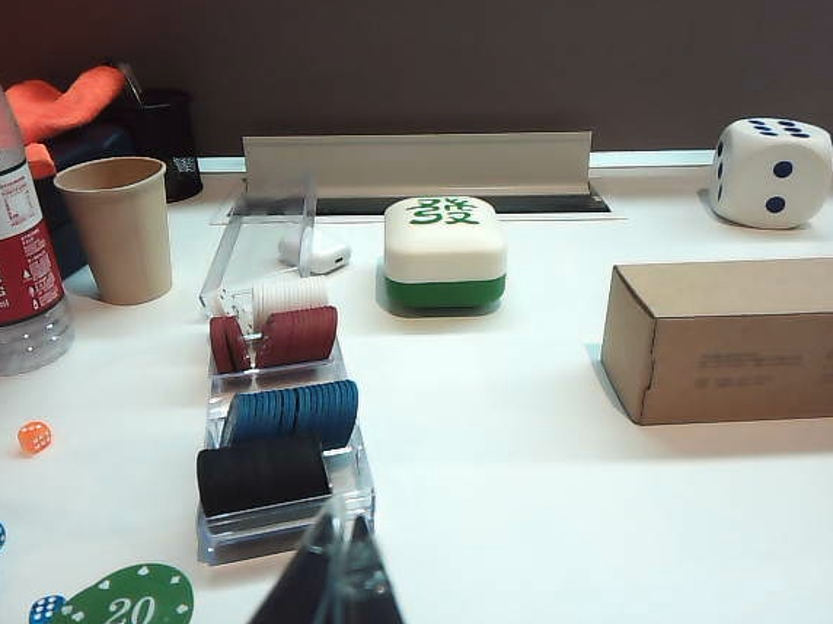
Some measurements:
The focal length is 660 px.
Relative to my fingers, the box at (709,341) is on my right.
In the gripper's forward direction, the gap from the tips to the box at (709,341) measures 0.219 metres.
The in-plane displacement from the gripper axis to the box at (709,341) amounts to 0.164 metres right and 0.114 metres down.
